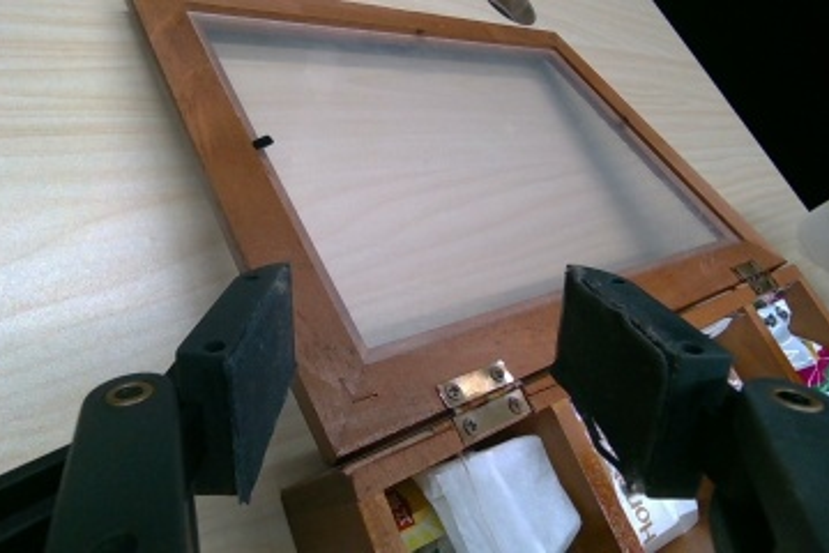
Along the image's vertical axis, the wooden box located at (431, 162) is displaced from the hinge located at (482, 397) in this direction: up.
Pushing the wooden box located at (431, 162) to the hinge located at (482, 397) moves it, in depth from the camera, closer
